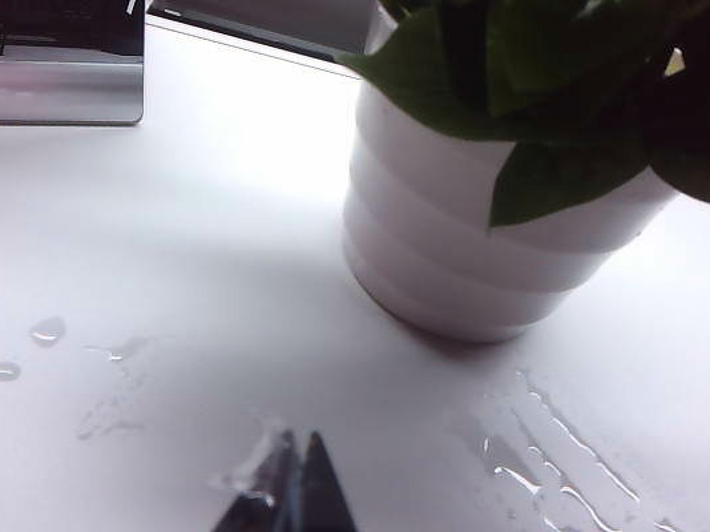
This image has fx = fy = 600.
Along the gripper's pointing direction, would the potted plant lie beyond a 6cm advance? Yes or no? yes
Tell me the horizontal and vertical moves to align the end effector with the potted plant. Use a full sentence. The horizontal and vertical correction to target the potted plant is 5.4cm to the right and 2.7cm up.
